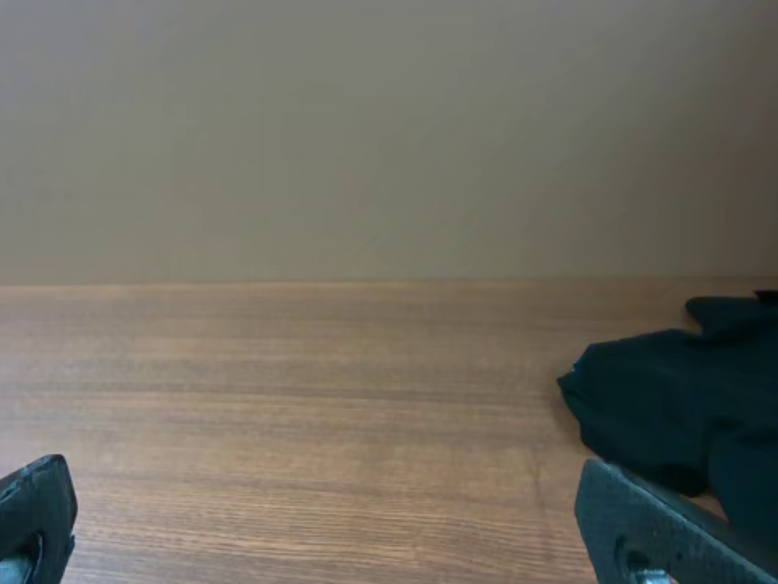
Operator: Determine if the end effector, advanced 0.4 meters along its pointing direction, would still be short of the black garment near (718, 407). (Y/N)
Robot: N
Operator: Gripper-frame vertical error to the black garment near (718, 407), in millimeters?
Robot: 145 millimeters down
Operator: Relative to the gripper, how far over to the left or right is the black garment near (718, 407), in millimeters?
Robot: 254 millimeters right
